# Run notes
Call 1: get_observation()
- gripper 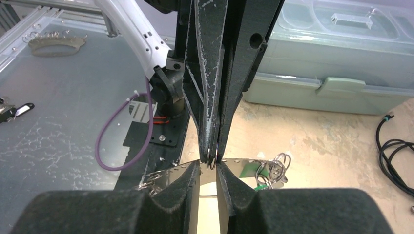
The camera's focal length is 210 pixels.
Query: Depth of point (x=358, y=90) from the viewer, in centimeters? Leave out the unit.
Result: 47.7
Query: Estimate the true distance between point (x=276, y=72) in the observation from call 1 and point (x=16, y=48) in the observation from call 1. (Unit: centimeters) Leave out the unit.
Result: 71.2
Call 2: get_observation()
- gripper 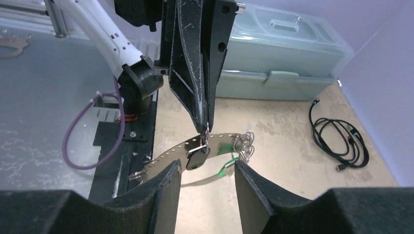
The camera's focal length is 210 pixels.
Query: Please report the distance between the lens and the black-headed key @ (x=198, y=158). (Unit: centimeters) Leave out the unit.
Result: 21.5
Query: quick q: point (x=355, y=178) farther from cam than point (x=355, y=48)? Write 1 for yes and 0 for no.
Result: 0
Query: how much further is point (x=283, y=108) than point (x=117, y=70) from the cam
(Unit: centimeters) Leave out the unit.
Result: 25.7
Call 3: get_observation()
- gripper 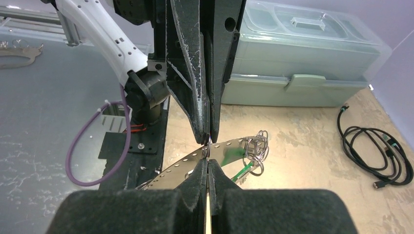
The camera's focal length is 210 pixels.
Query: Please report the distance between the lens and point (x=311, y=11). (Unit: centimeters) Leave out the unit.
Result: 56.7
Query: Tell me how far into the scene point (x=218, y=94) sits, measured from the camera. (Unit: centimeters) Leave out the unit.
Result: 14.1
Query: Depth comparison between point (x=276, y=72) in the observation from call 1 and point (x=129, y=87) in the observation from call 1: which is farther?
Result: point (x=129, y=87) in the observation from call 1
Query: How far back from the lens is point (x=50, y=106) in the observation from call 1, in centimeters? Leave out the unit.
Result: 50.0
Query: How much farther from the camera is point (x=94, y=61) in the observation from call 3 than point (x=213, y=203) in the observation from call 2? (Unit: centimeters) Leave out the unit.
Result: 13.5
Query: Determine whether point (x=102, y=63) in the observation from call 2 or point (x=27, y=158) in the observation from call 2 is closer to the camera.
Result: point (x=27, y=158) in the observation from call 2
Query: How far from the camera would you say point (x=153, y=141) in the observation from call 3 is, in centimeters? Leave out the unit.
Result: 47.1
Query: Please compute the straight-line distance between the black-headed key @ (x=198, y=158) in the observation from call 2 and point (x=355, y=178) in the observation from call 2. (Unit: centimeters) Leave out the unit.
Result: 58.1
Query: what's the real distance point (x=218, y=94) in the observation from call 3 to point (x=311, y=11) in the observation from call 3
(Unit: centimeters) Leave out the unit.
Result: 57.3
